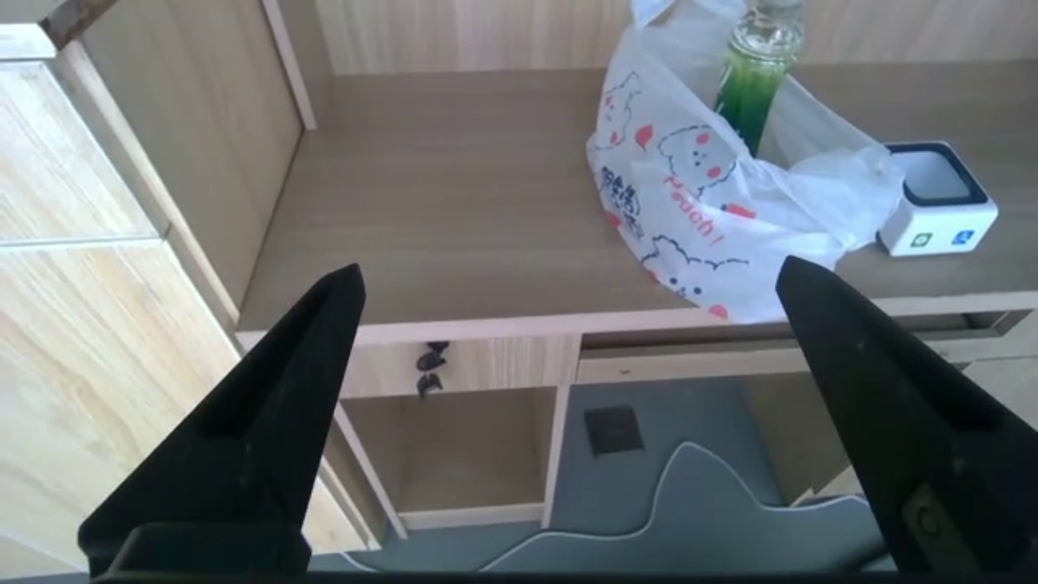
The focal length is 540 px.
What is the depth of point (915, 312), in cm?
51.8
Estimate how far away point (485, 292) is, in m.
0.504
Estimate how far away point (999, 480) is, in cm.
7.1
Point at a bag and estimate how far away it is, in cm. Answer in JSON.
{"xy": [716, 211], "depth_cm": 42.9}
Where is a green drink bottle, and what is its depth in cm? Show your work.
Location: (766, 42)
Edge pixels: (728, 57), (782, 79)
Span in the image = √((782 - 728)² + (79 - 57)²) = 58 px
True span ≈ 5.5 cm
Depth = focal length × true span / span in the image = 540 × 5.5 / 58 = 51.2 cm
